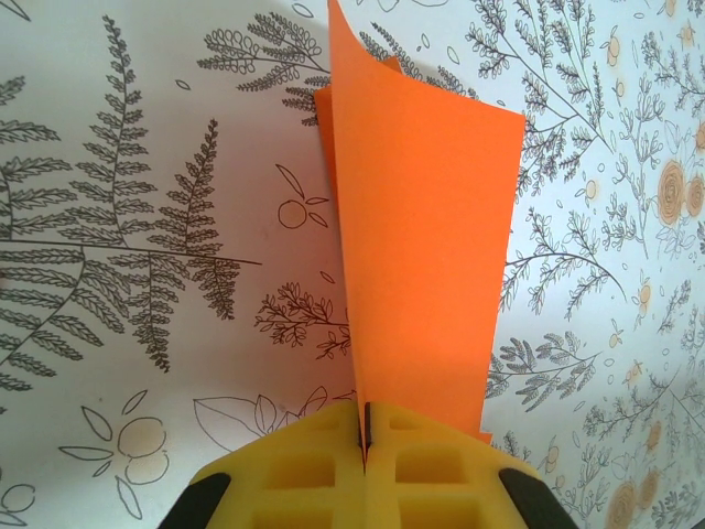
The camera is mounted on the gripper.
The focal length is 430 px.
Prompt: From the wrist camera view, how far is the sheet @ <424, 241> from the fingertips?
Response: Estimated at 0.067 m.

